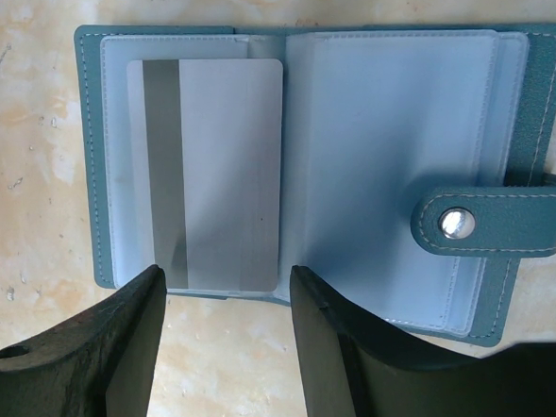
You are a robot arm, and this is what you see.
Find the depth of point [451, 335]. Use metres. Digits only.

0.147

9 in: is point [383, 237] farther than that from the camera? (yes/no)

no

